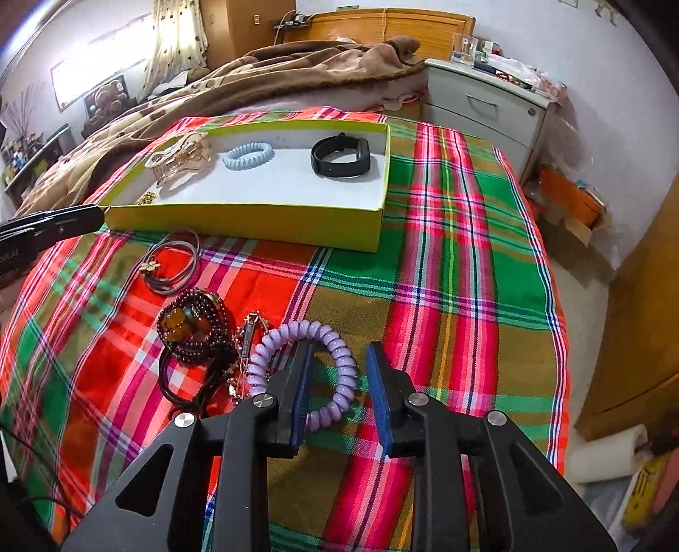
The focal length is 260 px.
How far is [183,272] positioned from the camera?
15.6 cm

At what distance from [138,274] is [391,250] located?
189mm

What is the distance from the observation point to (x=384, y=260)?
159 millimetres

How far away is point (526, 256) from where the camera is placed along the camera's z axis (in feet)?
0.523

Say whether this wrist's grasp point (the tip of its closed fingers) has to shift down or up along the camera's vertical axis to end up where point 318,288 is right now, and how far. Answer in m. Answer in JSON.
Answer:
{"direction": "up", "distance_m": 0.035}

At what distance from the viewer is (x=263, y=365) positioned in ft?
0.387

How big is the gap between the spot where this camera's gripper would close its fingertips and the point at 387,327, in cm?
2.9

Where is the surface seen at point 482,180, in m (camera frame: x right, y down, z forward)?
(0.144, -0.104, 0.215)

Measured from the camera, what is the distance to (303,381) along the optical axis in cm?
9.0

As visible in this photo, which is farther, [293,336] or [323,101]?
[323,101]

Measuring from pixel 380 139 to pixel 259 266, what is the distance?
17.7cm

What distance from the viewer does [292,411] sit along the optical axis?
7.3cm

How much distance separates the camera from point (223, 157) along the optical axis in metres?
0.237

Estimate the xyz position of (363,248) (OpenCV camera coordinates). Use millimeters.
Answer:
(16, -23, 161)

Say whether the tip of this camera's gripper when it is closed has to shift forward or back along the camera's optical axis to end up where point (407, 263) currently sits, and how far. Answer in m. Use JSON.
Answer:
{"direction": "forward", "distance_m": 0.028}

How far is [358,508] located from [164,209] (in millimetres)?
219

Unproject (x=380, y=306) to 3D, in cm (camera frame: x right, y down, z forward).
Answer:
(2.3, 1.2, 14.1)

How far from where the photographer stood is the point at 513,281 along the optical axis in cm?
14.7

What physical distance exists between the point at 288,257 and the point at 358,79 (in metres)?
0.631

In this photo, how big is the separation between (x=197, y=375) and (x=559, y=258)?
3.832ft

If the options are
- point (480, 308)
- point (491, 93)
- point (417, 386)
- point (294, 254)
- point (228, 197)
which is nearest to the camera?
point (417, 386)

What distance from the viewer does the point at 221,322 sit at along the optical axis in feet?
0.422

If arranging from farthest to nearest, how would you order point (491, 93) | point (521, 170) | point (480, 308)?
1. point (521, 170)
2. point (491, 93)
3. point (480, 308)

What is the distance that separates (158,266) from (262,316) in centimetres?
9.0

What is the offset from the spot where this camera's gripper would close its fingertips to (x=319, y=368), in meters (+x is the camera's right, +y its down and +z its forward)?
(-0.010, 0.004, -0.006)

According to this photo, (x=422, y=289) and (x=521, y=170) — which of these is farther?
(x=521, y=170)

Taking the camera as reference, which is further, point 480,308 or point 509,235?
point 509,235
